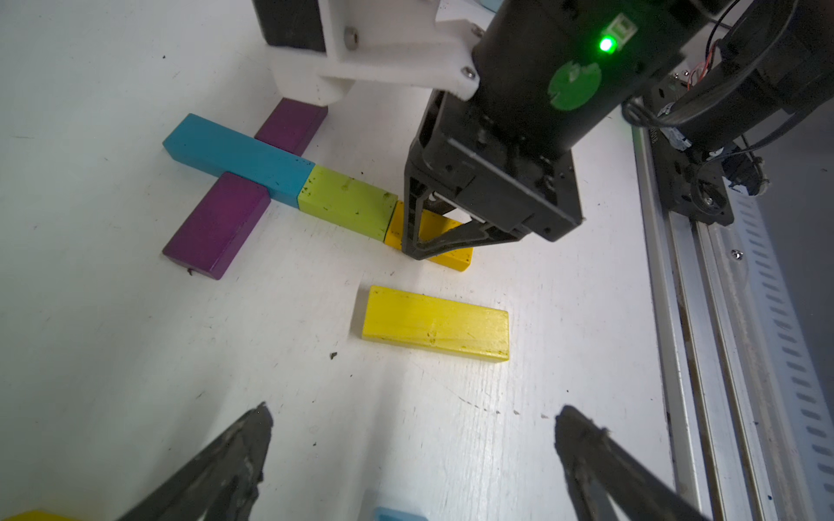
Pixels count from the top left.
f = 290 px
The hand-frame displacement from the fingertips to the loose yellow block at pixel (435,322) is 14mm right, 25mm down and 79mm forward.
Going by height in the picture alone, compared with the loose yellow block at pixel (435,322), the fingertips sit lower.
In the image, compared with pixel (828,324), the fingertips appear lower.
